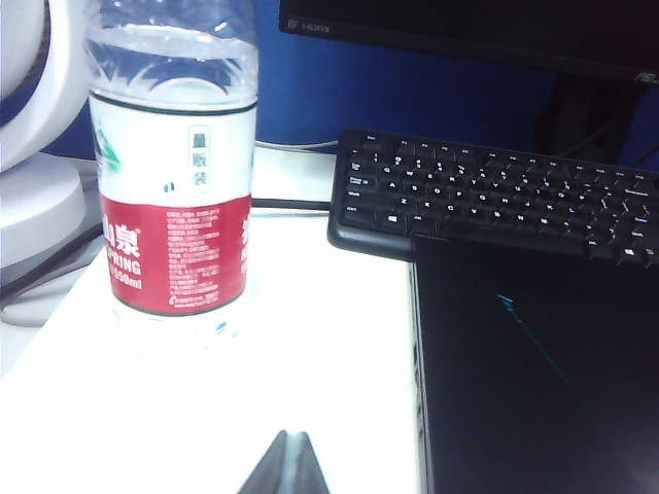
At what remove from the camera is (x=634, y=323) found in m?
0.272

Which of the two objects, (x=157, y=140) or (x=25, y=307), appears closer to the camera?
(x=157, y=140)

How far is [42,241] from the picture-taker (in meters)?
0.331

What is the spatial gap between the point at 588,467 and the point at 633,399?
0.183 ft

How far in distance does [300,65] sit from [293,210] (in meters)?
0.190

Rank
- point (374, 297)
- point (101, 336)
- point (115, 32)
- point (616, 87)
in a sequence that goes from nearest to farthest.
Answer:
point (115, 32), point (101, 336), point (374, 297), point (616, 87)

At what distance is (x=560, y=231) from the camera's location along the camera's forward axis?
37.2cm

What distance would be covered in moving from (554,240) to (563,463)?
21.6cm

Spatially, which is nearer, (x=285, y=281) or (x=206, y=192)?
(x=206, y=192)

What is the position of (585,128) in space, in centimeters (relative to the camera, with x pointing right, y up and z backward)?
(23.9, 11.6, -45.5)

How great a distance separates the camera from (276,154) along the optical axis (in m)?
0.506

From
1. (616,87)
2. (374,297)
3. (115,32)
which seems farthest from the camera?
(616,87)

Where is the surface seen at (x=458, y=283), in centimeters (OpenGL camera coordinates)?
(7.3, -2.1, -28.2)

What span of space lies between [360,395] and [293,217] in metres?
0.187

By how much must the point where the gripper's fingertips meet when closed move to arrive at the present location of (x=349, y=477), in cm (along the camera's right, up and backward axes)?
(1.4, -5.7, -10.0)

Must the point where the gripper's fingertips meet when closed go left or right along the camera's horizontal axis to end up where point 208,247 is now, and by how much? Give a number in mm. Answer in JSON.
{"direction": "left", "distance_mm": 45}

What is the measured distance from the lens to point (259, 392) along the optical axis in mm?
225

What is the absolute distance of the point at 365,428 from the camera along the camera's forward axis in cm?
21.6

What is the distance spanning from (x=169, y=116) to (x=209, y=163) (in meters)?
0.022

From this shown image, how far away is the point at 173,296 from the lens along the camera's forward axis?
0.201 m

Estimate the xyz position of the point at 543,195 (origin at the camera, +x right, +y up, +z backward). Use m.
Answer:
(0.176, 0.046, -0.403)

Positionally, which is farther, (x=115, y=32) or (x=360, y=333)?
(x=360, y=333)

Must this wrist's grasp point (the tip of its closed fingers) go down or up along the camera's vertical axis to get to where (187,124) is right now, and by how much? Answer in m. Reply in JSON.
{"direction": "up", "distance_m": 0.082}

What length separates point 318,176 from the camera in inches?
18.60

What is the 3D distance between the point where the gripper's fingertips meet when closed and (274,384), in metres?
0.141

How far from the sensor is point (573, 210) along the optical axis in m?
0.393

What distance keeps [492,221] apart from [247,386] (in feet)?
0.775
